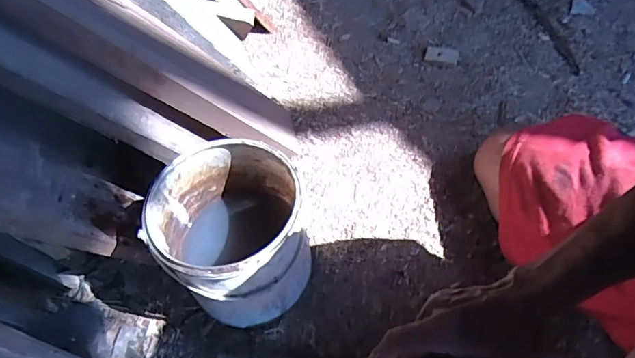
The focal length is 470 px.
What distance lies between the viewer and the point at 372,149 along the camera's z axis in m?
0.791

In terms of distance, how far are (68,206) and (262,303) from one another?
10.18 inches

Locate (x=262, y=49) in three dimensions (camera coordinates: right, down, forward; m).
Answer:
(-0.105, -0.248, 0.890)

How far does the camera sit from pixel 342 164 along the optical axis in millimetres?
774

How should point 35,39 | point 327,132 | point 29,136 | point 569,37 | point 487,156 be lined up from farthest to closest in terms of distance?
point 569,37 → point 327,132 → point 487,156 → point 29,136 → point 35,39

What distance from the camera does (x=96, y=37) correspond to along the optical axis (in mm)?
477

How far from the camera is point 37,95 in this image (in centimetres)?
46.3

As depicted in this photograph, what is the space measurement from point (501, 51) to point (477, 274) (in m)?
0.476

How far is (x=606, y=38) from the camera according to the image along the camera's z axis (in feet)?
3.034

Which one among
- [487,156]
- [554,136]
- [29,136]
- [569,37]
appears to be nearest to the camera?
[29,136]

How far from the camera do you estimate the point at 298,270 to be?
1.946 feet

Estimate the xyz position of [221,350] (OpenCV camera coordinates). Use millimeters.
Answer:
(-130, 232, 628)

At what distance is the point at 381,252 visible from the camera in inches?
27.38

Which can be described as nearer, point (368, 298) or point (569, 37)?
point (368, 298)

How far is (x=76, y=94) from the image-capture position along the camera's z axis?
1.630 ft

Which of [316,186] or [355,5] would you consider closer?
[316,186]

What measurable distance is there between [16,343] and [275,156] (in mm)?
332

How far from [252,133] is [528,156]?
38.3 centimetres

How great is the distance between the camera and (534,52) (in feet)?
2.992

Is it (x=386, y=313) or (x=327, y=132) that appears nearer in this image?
(x=386, y=313)

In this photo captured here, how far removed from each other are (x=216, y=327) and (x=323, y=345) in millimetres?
150

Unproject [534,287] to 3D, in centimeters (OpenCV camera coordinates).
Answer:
(18.2, 9.1, 39.1)

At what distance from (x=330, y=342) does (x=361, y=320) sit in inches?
2.07
